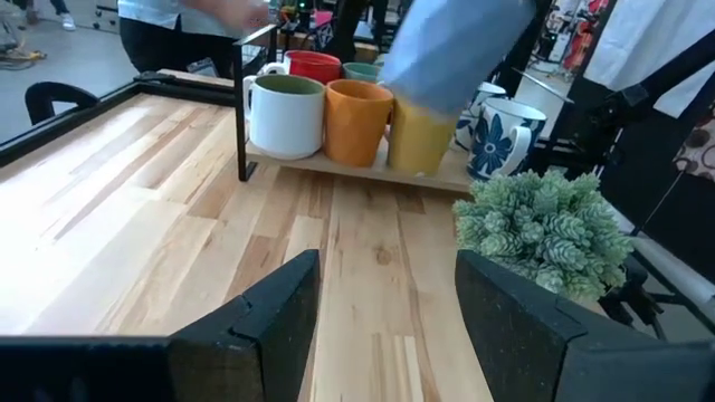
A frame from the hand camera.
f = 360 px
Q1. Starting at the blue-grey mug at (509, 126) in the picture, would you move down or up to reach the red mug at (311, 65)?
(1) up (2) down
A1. 1

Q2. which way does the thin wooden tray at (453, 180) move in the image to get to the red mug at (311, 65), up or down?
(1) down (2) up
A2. 2

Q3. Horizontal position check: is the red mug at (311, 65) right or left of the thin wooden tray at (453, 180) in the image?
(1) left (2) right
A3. 1

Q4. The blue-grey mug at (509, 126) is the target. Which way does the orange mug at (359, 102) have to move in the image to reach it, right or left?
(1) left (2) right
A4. 2

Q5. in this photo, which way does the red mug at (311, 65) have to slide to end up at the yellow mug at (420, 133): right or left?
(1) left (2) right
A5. 2

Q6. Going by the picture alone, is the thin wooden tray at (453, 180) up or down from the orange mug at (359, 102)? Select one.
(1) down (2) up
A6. 1

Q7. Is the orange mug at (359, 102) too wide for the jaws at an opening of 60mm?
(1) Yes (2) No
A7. 1

